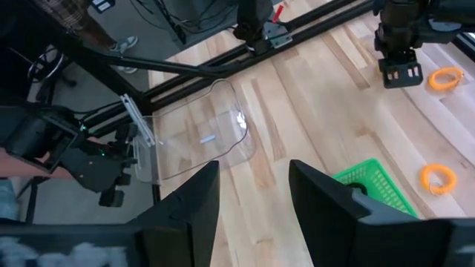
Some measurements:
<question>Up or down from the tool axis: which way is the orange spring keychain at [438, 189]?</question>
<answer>Down.</answer>
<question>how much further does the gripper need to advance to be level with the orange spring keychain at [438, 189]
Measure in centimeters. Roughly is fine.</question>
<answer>Around 24 centimeters.</answer>
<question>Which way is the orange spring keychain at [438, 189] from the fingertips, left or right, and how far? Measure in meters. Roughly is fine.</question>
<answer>0.33 meters right.</answer>
